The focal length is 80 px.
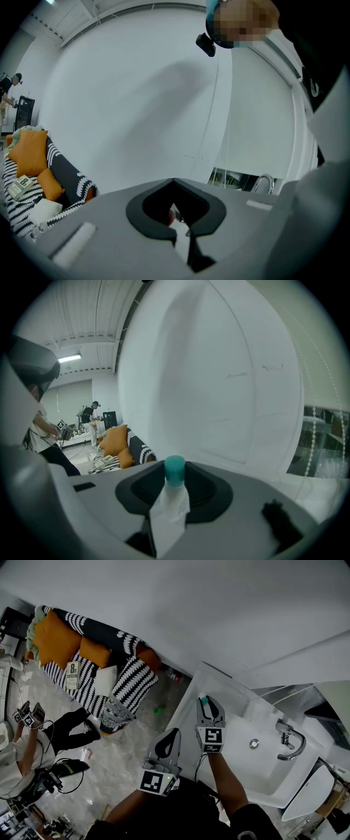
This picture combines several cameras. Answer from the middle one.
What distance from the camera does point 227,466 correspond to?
166 millimetres

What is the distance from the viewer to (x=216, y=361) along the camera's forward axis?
0.147 meters

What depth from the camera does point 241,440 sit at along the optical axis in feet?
0.453

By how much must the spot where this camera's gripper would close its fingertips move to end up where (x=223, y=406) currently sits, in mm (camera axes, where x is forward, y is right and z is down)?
(52, 106, -81)

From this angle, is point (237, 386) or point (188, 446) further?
point (188, 446)

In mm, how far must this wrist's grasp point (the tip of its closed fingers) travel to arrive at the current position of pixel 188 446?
166

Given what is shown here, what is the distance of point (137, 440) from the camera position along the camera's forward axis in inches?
30.62

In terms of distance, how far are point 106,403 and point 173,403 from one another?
11.457ft

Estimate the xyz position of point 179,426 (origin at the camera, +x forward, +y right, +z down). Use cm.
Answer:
(28.0, 1.0, 2.4)

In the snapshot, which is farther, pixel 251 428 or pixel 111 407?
pixel 111 407

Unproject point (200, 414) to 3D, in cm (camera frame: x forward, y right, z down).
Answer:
(20.6, 6.2, -1.5)

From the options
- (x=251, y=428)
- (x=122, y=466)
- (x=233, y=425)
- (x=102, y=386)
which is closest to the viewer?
(x=251, y=428)

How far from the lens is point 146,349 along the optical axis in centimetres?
38.6

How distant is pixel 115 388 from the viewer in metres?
2.665

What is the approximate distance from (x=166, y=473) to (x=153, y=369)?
0.416 meters

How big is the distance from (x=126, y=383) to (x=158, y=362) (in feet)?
3.150

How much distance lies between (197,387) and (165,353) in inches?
8.30

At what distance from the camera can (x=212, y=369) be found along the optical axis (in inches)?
6.25

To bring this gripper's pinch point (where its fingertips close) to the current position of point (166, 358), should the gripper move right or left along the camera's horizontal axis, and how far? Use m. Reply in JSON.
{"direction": "left", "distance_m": 0.032}

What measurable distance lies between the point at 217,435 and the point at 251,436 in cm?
7.5

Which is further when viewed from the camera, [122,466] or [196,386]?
[122,466]

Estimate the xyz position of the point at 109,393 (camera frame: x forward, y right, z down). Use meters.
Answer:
(2.543, -2.584, -1.013)

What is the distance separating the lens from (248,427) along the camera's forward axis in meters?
0.127

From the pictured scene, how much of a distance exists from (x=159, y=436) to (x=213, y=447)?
0.293 m

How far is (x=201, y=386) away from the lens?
0.189 metres

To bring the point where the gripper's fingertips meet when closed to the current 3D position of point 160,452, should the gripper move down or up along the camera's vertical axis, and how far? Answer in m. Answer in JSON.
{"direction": "down", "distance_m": 0.139}

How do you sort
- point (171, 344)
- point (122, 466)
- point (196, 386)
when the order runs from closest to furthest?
point (196, 386)
point (171, 344)
point (122, 466)
